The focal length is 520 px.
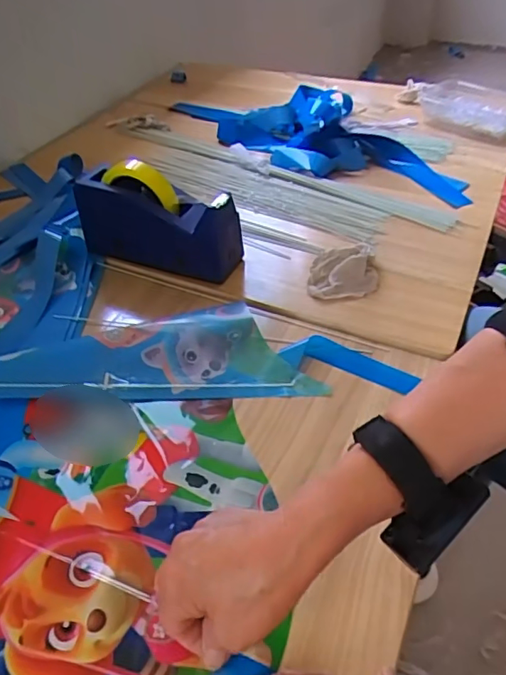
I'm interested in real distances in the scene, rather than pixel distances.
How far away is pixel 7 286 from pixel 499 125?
2.641 feet

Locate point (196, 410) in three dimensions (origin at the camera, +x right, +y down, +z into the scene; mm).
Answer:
(-54, 70, 503)

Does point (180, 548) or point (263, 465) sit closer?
point (180, 548)

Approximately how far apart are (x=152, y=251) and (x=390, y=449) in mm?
435

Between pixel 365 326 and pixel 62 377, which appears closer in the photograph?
pixel 62 377

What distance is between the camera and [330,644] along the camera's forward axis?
13.84 inches

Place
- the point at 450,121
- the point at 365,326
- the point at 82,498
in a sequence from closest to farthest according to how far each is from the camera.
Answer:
the point at 82,498, the point at 365,326, the point at 450,121

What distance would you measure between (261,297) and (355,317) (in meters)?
0.111

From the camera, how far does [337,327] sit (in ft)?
1.890

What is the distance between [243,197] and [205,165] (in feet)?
0.436

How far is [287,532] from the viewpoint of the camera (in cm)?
29.4

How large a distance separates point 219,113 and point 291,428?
72.7 cm

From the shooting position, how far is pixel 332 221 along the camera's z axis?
721 millimetres

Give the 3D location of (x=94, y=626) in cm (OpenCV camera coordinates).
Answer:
(-11.1, 20.2, 36.6)

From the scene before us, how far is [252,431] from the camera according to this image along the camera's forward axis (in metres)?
0.485

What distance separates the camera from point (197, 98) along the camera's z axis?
1165mm

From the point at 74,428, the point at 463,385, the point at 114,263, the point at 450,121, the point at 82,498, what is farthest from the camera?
the point at 450,121

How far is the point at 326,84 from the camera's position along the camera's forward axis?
1094mm

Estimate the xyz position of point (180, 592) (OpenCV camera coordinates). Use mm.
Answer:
(-42, 148, 303)

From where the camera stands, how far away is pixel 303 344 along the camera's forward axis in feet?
1.787

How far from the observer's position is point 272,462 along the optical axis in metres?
0.459

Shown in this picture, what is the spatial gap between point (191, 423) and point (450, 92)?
82.0cm

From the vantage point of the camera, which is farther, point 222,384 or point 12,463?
point 222,384
